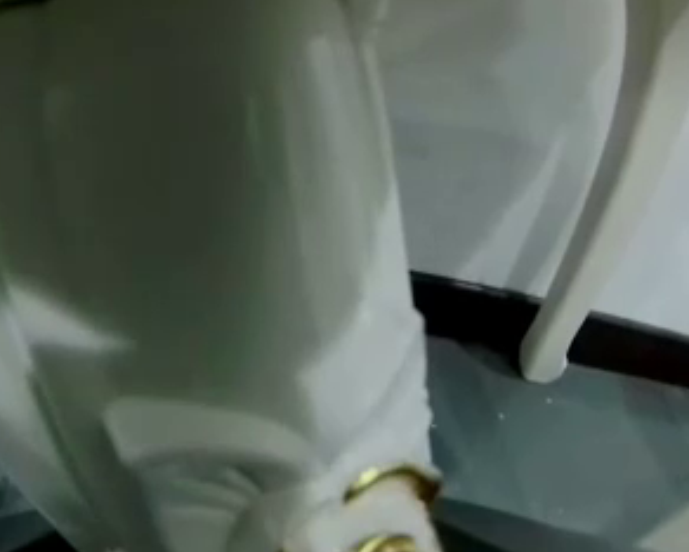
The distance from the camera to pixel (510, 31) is 39 centimetres.
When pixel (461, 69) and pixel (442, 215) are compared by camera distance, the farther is pixel (442, 215).
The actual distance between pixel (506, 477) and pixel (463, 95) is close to 48 centimetres.
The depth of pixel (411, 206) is 54 centimetres.
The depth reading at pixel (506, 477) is 41 centimetres.
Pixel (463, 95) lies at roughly 44 centimetres from the camera.
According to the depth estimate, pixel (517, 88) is 43 centimetres from the camera.
